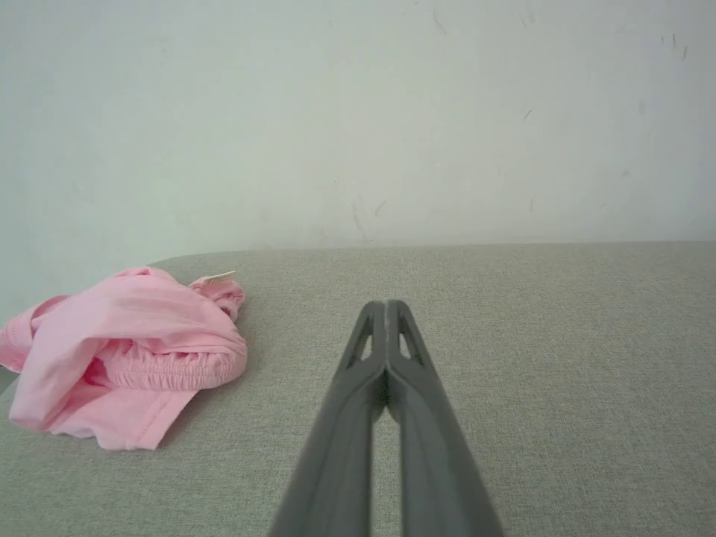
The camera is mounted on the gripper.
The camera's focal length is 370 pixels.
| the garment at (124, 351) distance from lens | 0.260 m |
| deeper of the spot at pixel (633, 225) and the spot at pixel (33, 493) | the spot at pixel (633, 225) |
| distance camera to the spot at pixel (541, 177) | 0.504 m |
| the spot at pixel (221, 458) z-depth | 0.237 m |
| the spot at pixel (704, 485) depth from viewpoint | 0.178 m |
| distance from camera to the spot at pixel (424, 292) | 0.351 m |
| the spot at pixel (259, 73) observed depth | 0.473 m |
